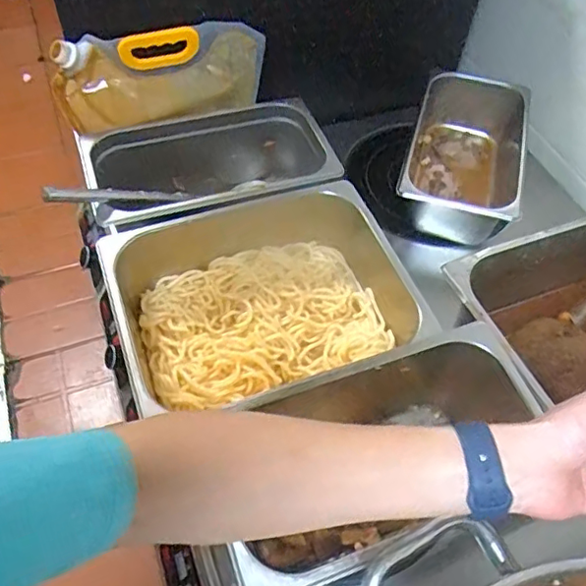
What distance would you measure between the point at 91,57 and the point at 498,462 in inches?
25.58

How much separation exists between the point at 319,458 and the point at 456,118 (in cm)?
84.3

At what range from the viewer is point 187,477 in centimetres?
35.7

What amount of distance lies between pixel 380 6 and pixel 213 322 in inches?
23.19

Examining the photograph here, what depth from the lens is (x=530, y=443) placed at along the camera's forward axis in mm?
361

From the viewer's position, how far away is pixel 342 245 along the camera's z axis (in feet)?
2.586

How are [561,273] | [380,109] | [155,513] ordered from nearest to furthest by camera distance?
[155,513] < [561,273] < [380,109]

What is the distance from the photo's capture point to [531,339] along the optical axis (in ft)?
2.427

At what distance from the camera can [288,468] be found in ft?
1.187

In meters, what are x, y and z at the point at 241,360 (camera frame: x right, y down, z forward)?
(-0.059, 0.077, 0.660)

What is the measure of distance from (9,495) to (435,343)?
42.5 centimetres

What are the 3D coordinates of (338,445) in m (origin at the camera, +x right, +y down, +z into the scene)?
(0.029, 0.097, 0.367)

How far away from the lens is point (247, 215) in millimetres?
733

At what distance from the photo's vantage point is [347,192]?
74.8cm

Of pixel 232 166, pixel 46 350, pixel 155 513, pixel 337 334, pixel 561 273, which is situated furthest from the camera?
pixel 46 350

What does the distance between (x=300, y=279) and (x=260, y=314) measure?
70 mm

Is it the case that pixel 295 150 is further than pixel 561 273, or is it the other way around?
pixel 295 150

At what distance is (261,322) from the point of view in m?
0.702

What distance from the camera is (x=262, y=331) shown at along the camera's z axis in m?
0.695

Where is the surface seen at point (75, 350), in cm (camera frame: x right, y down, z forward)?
(-67.3, 17.8, 179.5)

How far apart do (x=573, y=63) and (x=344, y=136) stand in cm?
37.9

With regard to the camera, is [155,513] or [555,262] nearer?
[155,513]

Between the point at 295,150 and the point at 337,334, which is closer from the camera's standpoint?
the point at 337,334
